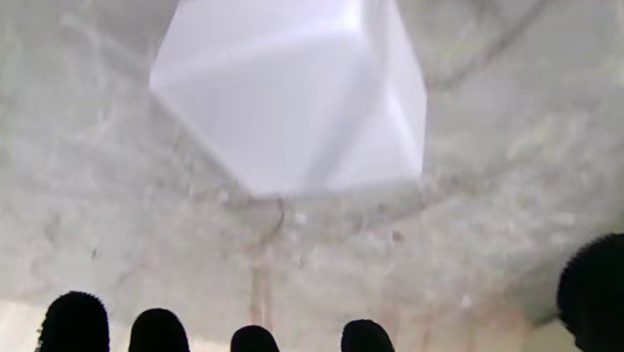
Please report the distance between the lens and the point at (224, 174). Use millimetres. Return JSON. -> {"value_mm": 205}
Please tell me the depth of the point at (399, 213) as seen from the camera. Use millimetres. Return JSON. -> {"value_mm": 210}
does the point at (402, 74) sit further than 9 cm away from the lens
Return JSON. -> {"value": true}
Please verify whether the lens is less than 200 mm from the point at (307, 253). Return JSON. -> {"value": false}
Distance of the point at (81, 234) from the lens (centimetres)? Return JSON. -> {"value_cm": 29}
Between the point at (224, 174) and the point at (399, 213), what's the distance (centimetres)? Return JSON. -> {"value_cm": 8}
